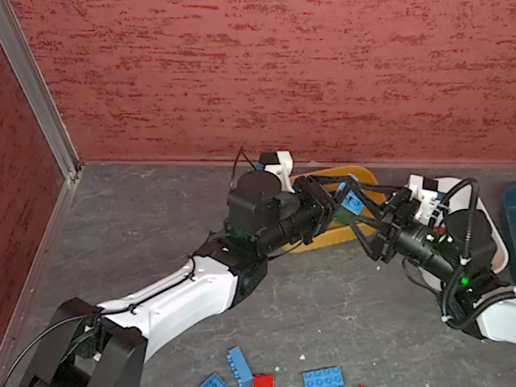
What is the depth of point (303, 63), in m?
1.05
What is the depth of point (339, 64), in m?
1.05
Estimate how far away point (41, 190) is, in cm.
117.1
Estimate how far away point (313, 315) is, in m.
1.00
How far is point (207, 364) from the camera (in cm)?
94.0
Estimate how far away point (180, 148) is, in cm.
123.7
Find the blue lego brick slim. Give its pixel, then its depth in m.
(240, 364), 0.909 m
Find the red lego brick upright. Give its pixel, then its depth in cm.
(265, 384), 90.7 cm
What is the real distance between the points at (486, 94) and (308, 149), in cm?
40.4
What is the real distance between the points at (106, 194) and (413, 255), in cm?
73.6
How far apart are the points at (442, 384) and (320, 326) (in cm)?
23.4
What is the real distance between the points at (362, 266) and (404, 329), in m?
0.15
